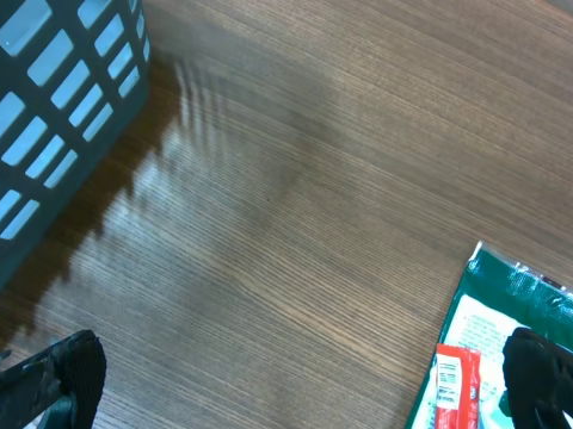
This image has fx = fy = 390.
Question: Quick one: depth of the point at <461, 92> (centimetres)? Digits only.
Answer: 33.5

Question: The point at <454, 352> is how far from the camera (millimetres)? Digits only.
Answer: 271

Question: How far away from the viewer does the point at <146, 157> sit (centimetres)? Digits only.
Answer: 30.3

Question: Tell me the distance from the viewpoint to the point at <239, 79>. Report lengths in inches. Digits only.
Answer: 12.9

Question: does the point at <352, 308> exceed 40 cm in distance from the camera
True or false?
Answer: False

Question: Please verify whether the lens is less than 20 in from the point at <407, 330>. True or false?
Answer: True

